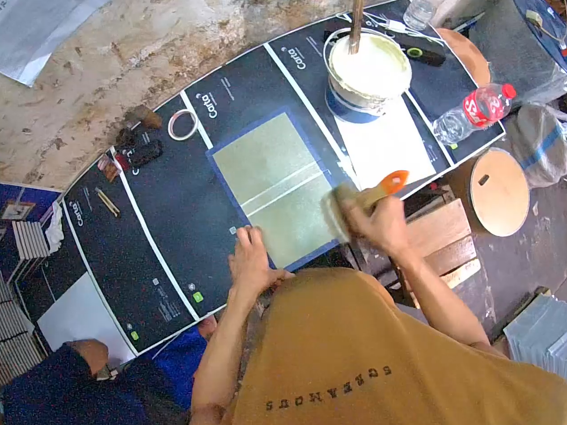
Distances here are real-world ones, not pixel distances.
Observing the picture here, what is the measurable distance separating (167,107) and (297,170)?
1.654ft

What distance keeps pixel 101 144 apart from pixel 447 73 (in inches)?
45.32

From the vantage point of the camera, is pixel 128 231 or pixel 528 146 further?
pixel 528 146

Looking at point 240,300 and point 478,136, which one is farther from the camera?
point 478,136

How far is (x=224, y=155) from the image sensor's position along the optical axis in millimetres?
595

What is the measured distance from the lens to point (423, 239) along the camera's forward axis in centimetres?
83.0

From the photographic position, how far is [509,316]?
5.142 ft

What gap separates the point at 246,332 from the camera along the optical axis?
44.2 centimetres

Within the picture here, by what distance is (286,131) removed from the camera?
590mm

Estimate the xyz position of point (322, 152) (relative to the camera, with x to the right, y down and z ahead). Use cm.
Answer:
(10.2, -16.0, 70.8)

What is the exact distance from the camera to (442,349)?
23.8cm

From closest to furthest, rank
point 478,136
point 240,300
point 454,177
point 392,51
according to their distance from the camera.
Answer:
point 240,300 → point 392,51 → point 478,136 → point 454,177

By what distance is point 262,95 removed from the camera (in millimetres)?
736

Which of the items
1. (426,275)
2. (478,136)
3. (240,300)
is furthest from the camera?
(478,136)

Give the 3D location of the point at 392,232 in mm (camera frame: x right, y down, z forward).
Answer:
(163, 28, 388)

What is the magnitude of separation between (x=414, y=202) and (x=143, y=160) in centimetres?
89.1

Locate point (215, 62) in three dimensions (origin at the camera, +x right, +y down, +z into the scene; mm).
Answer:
(-222, -467, 747)

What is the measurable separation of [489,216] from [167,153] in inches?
48.68

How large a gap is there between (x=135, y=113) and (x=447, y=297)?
93.0 centimetres

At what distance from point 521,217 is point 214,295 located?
1.30 meters

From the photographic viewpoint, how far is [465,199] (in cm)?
93.5

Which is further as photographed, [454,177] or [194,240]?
[454,177]

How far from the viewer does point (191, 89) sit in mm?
764
